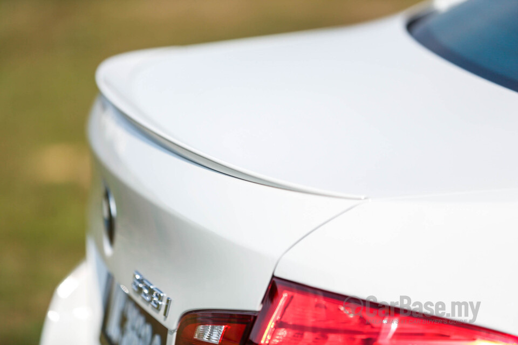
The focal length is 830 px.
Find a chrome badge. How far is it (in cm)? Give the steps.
Location: (150, 293)
Edges: (133, 277), (168, 311)
Apparent size = √((168 − 133)² + (311 − 277)²) = 49 px
True size ≈ 6.2 cm
Distance from the camera = focal length × true size ÷ apparent size = 830 × 6.2 ÷ 49 = 105.0 cm
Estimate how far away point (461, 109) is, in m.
1.08
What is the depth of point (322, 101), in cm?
111.3
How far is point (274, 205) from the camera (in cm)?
93.1
